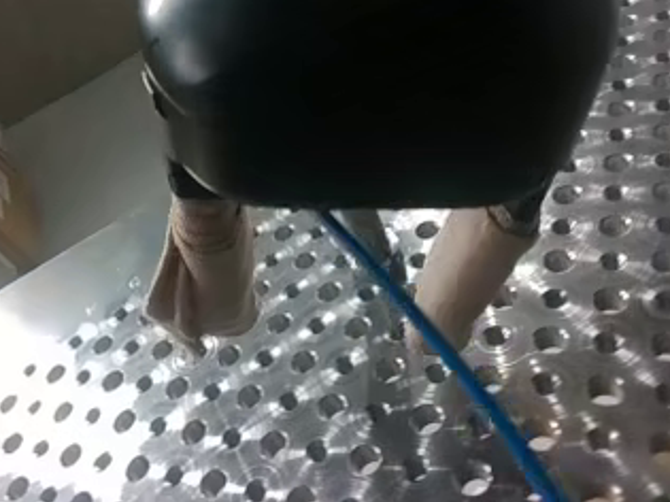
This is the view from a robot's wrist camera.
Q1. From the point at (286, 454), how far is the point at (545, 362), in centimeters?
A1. About 7.5 centimeters

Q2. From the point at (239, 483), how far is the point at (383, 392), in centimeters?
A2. About 4.8 centimeters

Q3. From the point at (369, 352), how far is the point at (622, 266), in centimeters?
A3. About 7.6 centimeters

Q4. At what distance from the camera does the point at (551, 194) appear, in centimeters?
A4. About 21.5 centimeters

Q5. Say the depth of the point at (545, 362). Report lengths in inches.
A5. About 6.8 inches

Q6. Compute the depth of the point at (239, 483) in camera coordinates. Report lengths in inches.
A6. About 7.0 inches

